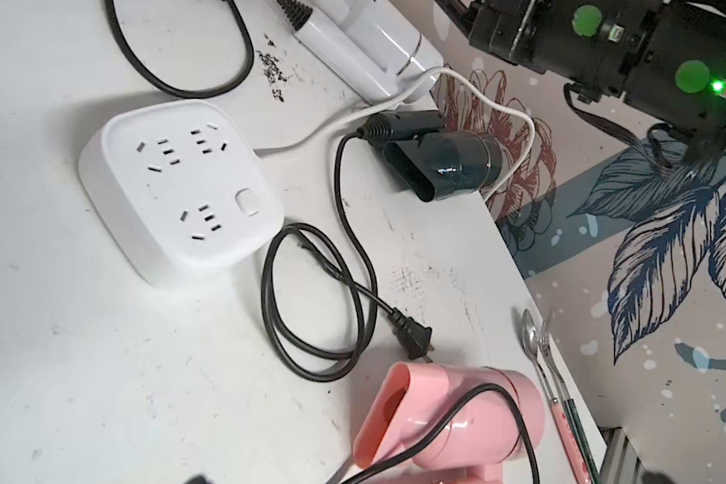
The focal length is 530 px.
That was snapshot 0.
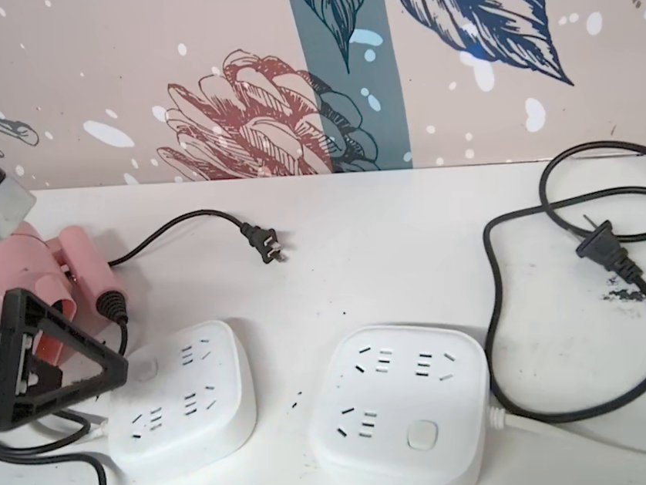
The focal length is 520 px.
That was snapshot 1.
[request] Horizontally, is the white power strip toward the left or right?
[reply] left
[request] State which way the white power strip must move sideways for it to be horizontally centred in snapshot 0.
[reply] right
